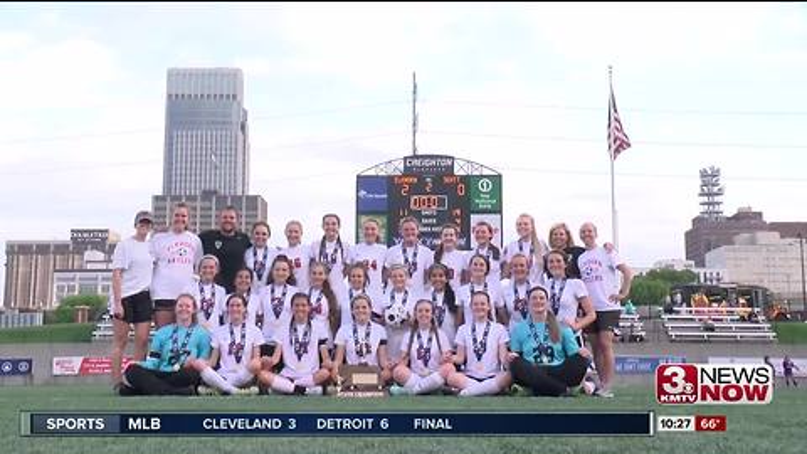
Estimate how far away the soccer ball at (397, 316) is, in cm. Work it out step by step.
Opposite edges: (383, 315), (408, 315)
True size ≈ 25.8 cm
Apparent size = 408 - 383 = 25 px
Focal length ≈ 850 px
Depth = focal length · true size / apparent size = 850 · 25.8 / 25 = 877.2 cm
